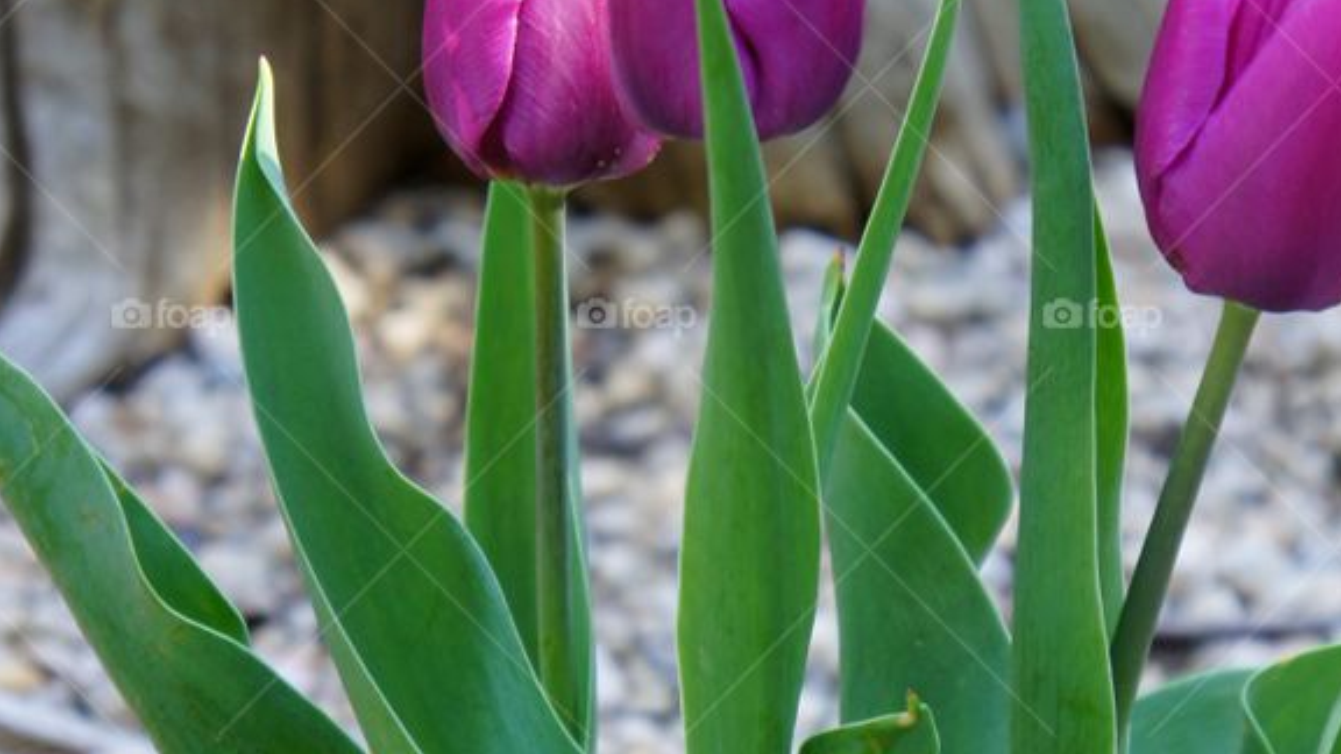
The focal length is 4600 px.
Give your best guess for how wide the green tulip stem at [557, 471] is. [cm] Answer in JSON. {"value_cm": 0.5}
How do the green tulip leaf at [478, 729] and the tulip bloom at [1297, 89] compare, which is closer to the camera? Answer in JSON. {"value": "tulip bloom"}
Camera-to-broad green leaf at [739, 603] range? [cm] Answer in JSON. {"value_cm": 59.3}
